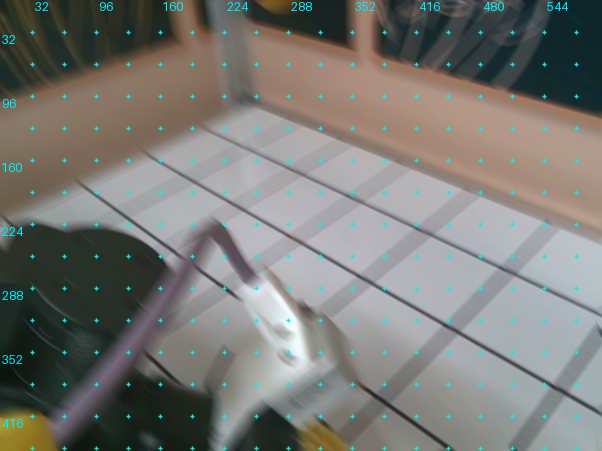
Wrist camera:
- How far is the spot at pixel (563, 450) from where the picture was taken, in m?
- Measured from the camera, the spot at pixel (563, 450) is 0.39 metres away.
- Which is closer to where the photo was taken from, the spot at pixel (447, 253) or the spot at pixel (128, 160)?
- Of the spot at pixel (447, 253) and the spot at pixel (128, 160), the camera is closer to the spot at pixel (447, 253).
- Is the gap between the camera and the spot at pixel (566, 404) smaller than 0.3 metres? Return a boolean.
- false
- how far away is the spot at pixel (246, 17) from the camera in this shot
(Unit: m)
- The spot at pixel (246, 17) is at a depth of 0.88 metres.
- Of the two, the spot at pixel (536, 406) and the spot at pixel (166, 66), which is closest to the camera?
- Of the spot at pixel (166, 66) and the spot at pixel (536, 406), the one nearer the lens is the spot at pixel (536, 406).
